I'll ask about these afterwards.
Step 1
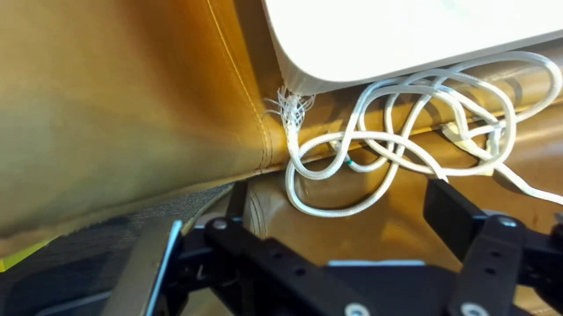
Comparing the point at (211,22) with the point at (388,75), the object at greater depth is the point at (211,22).
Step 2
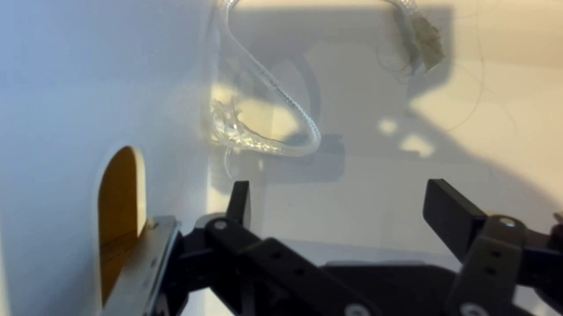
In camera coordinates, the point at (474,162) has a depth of 21.7 cm.
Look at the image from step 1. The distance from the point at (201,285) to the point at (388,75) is 12.2 cm.
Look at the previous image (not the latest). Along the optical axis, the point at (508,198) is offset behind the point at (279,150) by 5.3 cm.
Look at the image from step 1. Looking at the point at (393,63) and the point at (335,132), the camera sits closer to the point at (393,63).
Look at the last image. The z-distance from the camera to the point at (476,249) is 9.7 cm.
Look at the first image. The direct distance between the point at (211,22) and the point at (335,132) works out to 13.5 cm.
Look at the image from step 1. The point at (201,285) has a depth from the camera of 11.3 cm.
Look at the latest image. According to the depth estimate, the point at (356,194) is 22.7 cm from the camera.
